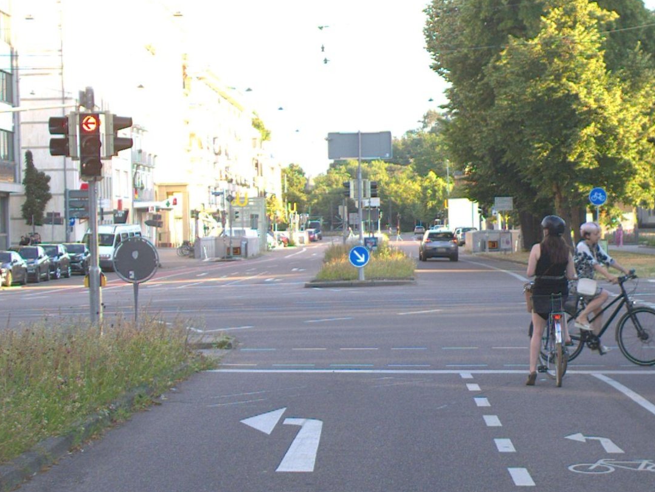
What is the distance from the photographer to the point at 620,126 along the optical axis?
247 ft

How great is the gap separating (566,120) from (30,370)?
205ft

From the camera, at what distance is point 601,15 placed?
78235 mm

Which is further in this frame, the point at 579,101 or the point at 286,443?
the point at 579,101

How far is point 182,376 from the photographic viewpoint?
19525mm

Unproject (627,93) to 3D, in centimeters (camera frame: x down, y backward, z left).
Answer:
(-551, -7585, -1092)

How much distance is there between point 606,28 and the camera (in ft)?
252

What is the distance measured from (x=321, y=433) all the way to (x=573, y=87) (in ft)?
209

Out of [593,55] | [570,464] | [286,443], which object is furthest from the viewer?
[593,55]

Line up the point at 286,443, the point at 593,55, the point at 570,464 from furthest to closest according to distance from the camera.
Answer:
the point at 593,55 > the point at 286,443 > the point at 570,464

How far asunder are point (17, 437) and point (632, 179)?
6561 centimetres

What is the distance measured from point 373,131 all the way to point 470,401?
46.3 meters

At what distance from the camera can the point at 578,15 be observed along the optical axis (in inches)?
3085

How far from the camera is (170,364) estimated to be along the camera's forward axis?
66.9ft

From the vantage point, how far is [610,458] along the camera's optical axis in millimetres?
14362

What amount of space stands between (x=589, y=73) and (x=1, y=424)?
66.5m

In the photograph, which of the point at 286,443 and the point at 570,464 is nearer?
the point at 570,464

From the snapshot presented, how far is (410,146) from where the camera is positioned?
65291 millimetres

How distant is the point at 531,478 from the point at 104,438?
3.64 metres

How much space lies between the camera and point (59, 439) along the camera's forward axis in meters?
14.2

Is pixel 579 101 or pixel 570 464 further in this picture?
pixel 579 101

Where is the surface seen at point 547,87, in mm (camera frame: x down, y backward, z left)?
(-5922, -78408, -8276)

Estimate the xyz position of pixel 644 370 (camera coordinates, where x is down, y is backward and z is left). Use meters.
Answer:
(1.41, -23.70, -3.61)
